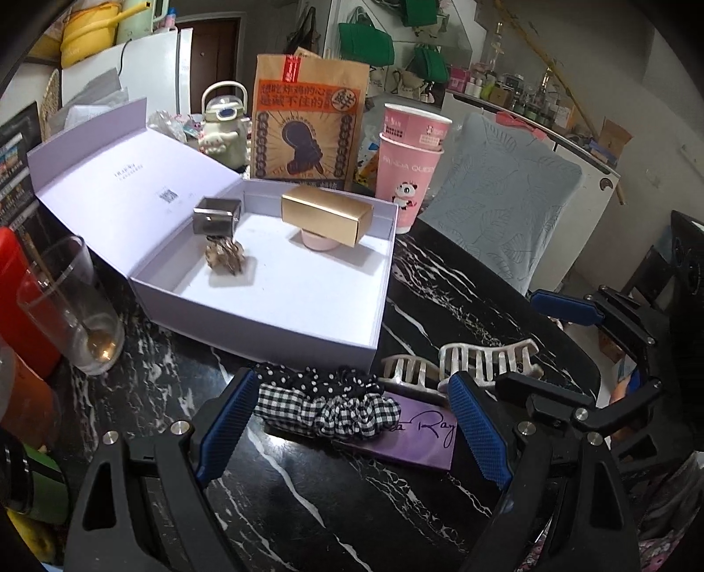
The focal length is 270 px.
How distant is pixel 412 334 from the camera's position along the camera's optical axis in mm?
259

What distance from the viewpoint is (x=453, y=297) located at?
1.002 ft

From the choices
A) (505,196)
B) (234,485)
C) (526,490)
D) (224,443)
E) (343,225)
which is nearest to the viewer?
(526,490)

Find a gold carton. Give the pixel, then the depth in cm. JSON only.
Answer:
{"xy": [324, 214], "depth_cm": 28.6}

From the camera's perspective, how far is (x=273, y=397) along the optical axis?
16.1 cm

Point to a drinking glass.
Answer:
[69,309]

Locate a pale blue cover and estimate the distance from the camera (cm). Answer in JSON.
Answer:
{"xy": [497, 197], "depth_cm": 72.9}

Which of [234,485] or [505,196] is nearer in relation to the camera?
[234,485]

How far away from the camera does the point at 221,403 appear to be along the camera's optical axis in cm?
8.3

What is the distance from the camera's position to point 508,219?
0.722m

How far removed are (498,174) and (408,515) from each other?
0.904 m

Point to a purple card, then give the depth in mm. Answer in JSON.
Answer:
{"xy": [419, 436], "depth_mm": 173}

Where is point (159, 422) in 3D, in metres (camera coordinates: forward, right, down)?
(0.159, -0.154, 0.100)

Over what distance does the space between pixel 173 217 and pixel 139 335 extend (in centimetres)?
13.0

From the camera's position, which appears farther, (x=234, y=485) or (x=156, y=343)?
(x=156, y=343)

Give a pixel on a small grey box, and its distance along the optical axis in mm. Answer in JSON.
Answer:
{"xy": [215, 214], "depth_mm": 232}

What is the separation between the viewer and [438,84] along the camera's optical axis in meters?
1.875

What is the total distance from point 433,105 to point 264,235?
7.284ft

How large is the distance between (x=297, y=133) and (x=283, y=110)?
40 millimetres

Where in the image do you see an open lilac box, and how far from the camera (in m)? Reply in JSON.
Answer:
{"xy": [264, 324], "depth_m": 0.176}

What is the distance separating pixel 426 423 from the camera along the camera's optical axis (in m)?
0.180

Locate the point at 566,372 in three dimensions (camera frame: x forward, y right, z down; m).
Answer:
(0.243, 0.264, 0.091)

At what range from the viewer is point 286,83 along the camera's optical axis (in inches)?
10.20
